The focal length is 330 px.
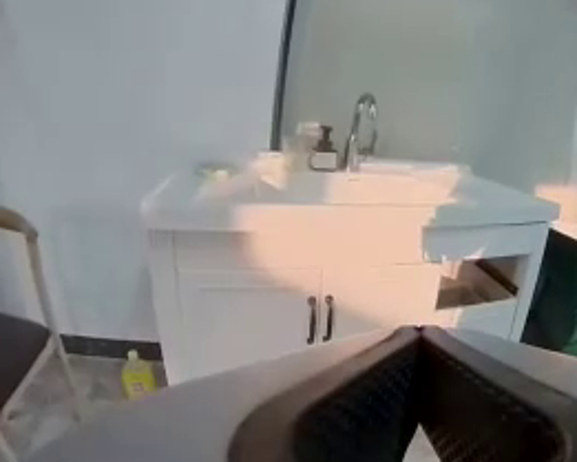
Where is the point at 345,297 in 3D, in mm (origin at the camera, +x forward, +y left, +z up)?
(755, -122, -150)

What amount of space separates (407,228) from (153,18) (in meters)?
0.983

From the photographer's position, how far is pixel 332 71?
1.151 m

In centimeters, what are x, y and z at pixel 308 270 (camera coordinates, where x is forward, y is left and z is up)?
(72.2, -4.0, -8.3)

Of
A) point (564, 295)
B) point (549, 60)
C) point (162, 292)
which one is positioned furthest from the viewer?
point (549, 60)

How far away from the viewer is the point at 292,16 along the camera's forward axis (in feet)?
3.534

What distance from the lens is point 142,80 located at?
1.016 m

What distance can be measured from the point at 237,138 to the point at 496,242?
2.745 feet

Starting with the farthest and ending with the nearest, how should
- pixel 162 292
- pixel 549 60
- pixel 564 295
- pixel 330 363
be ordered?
1. pixel 549 60
2. pixel 564 295
3. pixel 162 292
4. pixel 330 363

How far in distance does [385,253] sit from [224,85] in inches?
28.46

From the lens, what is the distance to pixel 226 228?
2.146 feet

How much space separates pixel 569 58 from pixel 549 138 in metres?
0.458

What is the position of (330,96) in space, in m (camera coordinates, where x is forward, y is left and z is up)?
(1.183, -0.137, 0.499)

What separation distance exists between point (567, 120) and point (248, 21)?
159.8 centimetres

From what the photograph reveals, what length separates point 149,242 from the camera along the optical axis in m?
0.671

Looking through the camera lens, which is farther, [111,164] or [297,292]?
[111,164]

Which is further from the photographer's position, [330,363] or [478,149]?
[478,149]

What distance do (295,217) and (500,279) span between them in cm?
71.4

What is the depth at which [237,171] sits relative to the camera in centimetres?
103.1

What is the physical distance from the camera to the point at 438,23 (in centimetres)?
107.7

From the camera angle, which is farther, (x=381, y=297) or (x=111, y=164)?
(x=111, y=164)

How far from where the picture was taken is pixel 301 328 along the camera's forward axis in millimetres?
775

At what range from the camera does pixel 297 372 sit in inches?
3.60
